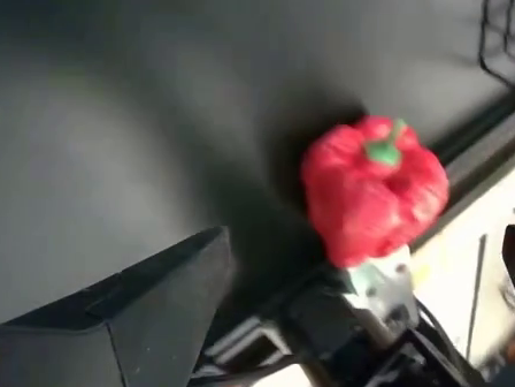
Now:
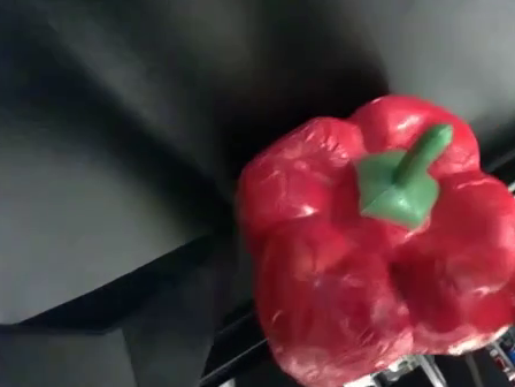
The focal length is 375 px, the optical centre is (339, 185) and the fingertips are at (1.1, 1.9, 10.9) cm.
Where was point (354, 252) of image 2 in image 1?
[368, 177]
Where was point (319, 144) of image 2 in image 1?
[342, 136]
